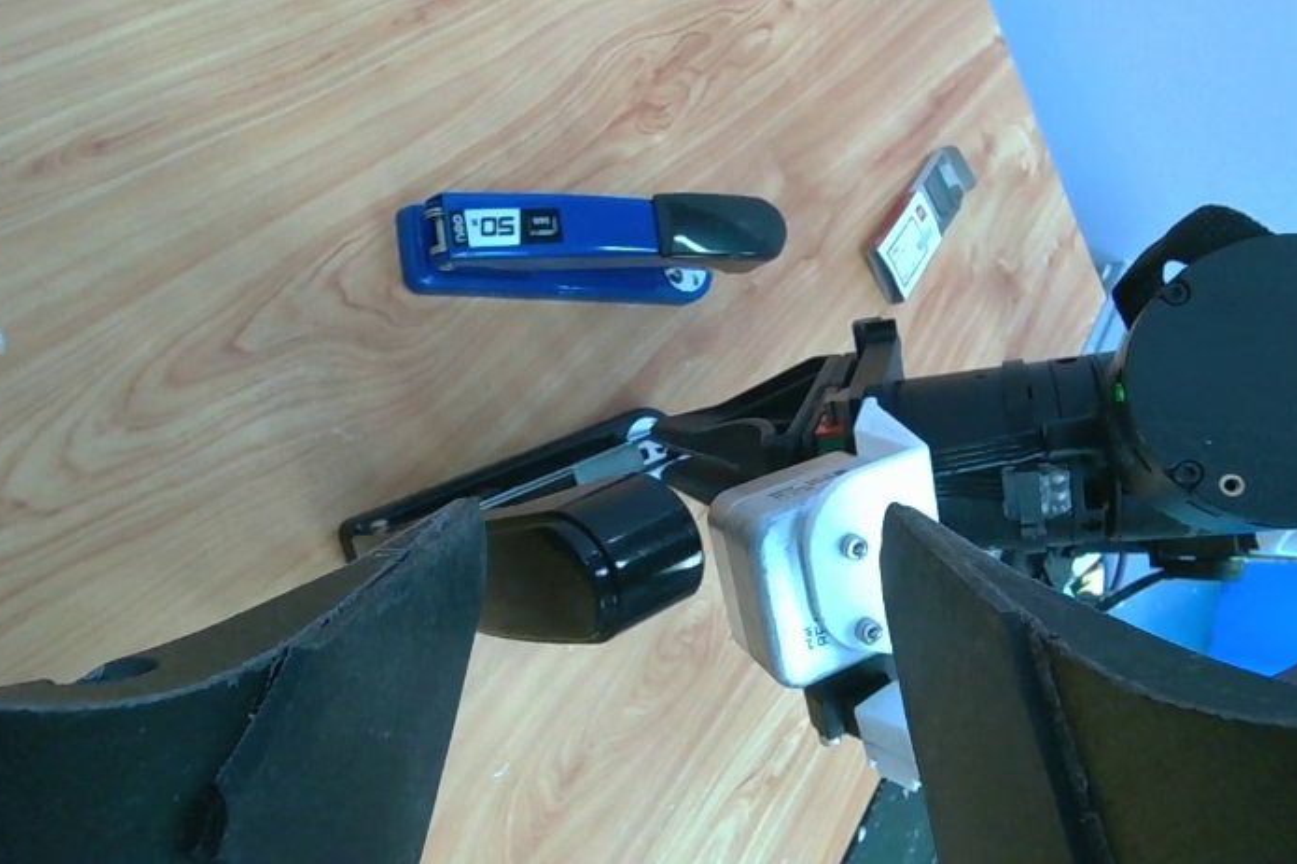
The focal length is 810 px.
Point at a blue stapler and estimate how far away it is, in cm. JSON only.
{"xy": [489, 243], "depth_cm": 28.0}
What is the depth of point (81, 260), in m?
0.231
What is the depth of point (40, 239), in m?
0.225
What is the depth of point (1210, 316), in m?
0.156
